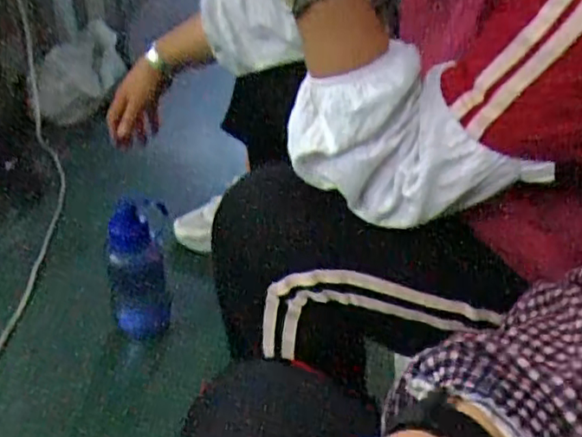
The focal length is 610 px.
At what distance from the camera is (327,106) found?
443 mm

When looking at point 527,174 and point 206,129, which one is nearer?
point 527,174

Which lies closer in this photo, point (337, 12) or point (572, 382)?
point (572, 382)

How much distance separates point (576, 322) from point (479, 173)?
0.622ft

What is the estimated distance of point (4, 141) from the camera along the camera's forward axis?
4.678 ft

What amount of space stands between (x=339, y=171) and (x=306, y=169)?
27 millimetres

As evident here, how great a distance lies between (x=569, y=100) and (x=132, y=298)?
2.353ft

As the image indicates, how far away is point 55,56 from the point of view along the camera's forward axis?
154.6 cm

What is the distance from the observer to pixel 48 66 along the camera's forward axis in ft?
5.058

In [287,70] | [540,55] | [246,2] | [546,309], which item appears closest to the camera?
[546,309]

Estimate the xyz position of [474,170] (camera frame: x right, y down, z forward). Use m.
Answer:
(0.135, -0.035, 0.446)

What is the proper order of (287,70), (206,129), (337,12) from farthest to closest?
(206,129) > (287,70) > (337,12)

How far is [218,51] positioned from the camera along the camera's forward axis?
0.820 meters

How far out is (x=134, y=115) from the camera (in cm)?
100.8

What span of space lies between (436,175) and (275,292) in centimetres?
16.3

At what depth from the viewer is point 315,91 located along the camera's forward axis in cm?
45.4

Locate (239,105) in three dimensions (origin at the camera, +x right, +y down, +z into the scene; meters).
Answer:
(-0.081, -0.178, 0.958)

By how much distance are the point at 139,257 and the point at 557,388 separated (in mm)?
759

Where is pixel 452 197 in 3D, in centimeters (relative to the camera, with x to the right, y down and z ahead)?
(12.1, -1.6, 45.2)

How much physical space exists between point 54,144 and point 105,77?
0.722 ft

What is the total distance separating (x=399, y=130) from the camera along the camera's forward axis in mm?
451

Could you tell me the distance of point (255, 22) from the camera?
76.9 centimetres

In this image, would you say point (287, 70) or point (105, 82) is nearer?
point (287, 70)
